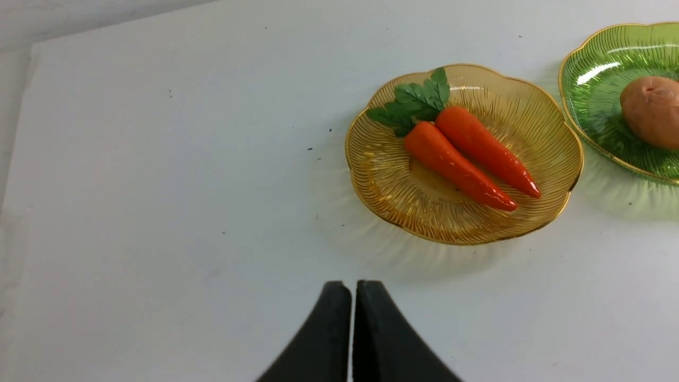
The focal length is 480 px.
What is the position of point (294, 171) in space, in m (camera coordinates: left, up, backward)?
(0.055, 0.030, -0.555)

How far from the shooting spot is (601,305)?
44.4cm

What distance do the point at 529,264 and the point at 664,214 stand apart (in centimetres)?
15.2

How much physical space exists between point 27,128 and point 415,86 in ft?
1.66

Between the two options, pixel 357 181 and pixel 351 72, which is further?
pixel 351 72

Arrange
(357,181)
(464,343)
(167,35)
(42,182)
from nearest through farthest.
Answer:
(464,343), (357,181), (42,182), (167,35)

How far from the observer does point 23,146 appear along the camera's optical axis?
2.020 ft

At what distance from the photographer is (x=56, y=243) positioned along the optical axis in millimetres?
536

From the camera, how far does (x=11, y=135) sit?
62.8 cm

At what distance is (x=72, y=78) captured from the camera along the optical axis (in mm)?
673

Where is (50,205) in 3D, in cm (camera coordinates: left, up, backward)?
(34.1, -1.0, -56.3)

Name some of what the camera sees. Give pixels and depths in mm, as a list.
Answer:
- amber plate (536,121): 536 mm

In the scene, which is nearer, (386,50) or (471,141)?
(471,141)

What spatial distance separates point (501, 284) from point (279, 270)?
0.723ft

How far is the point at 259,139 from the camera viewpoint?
584mm

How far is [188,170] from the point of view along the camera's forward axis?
0.57 m

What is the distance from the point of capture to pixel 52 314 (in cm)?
49.3

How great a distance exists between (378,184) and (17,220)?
1.374ft
